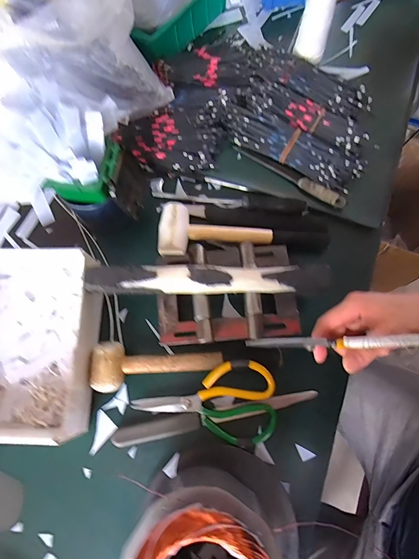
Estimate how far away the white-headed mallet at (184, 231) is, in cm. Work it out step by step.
Endpoints: (158, 229), (271, 230)
Real size ≈ 17.6 cm
Size in pixels = √((271 - 158)² + (230 - 229)²) = 113 px
Focal length ≈ 320 px
Distance = focal length · real size / size in pixels = 320 · 17.6 / 113 = 49.8 cm
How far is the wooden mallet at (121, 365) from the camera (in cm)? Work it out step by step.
Endpoints: (90, 362), (222, 362)
Real size ≈ 18.4 cm
Size in pixels = 222 - 90 = 132 px
Distance = focal length · real size / size in pixels = 320 · 18.4 / 132 = 44.6 cm
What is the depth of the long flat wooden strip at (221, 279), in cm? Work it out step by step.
Endpoints: (84, 281), (330, 279)
Real size ≈ 32.2 cm
Size in pixels = √((330 - 84)² + (281 - 279)²) = 246 px
Distance = focal length · real size / size in pixels = 320 · 32.2 / 246 = 41.9 cm
